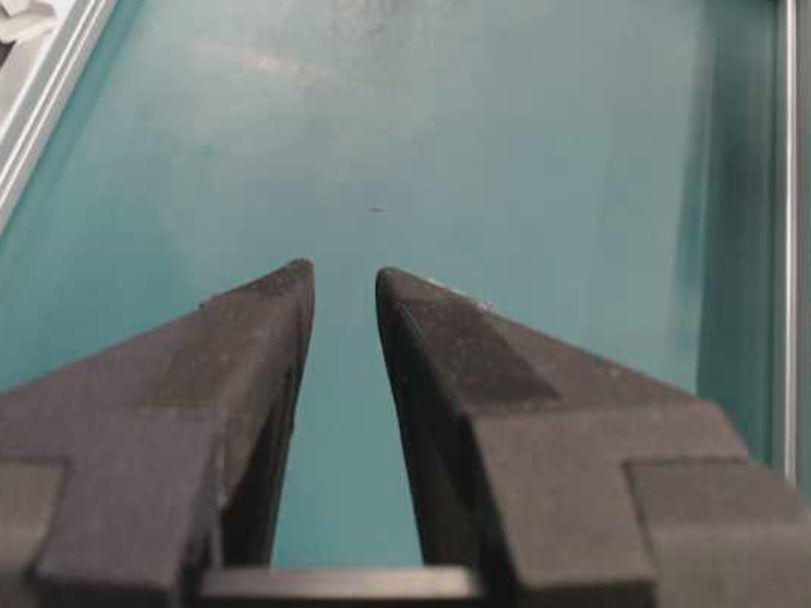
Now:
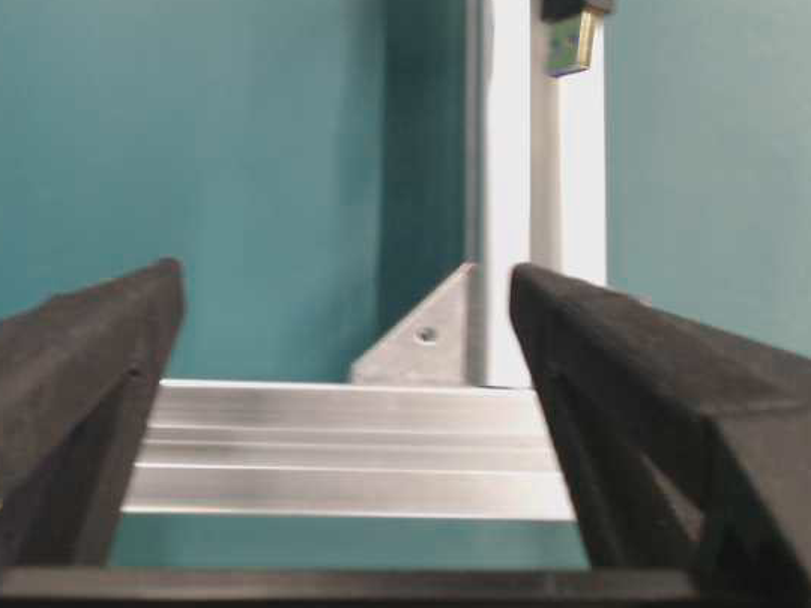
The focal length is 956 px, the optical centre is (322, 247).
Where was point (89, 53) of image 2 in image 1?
hidden
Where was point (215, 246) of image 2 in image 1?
hidden
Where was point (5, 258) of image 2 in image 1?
[338, 493]
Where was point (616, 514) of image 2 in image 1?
on the gripper
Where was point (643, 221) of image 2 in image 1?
out of view
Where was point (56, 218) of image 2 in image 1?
[389, 465]
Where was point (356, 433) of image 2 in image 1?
out of view
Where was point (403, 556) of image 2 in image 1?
out of view
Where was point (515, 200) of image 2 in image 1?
out of view
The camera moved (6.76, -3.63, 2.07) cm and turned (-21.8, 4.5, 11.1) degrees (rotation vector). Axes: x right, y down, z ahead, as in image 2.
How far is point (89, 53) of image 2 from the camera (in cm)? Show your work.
In image 1: hidden, so can't triangulate
Estimated depth ≈ 25.3 cm
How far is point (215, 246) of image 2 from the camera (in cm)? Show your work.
In image 1: hidden, so can't triangulate
Estimated depth ≈ 24.7 cm
